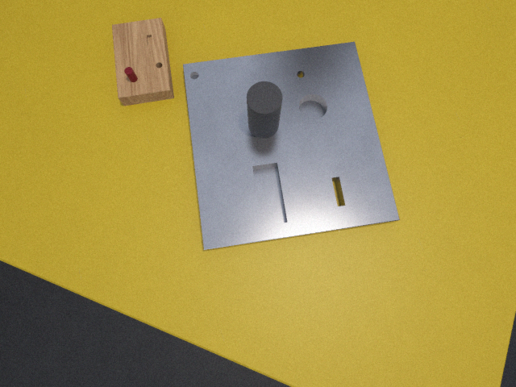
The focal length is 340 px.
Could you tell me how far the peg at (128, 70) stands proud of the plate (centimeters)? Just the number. 1.5
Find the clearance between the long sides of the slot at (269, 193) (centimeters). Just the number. 2.5
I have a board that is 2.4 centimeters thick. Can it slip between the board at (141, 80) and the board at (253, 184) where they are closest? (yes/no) no
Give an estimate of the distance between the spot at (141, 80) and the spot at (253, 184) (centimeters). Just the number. 16.5
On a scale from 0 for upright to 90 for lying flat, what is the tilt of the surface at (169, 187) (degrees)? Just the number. 90
